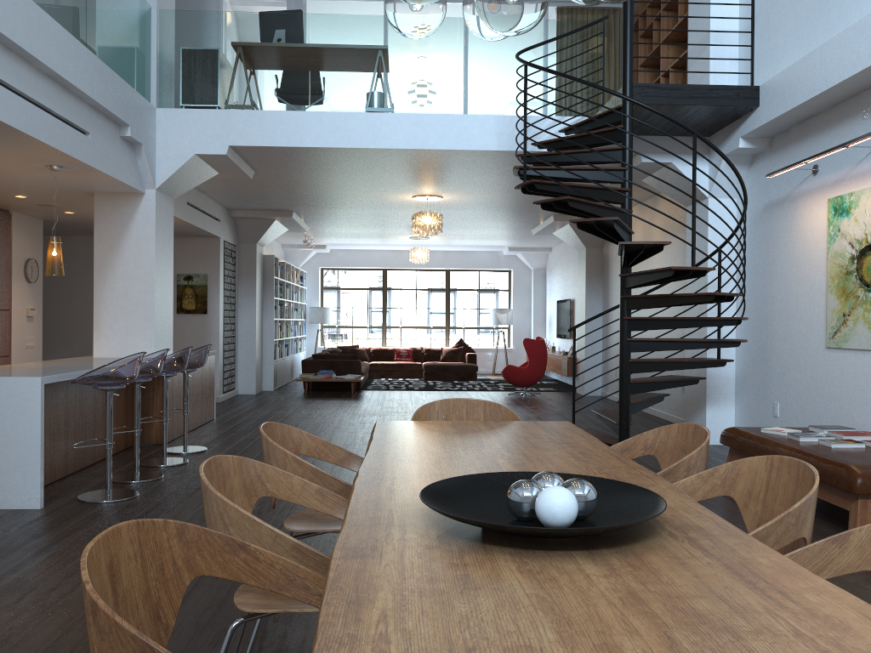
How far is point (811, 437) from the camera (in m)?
5.173
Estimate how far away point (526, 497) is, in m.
1.787
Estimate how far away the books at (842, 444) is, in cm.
493.1
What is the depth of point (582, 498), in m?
1.782
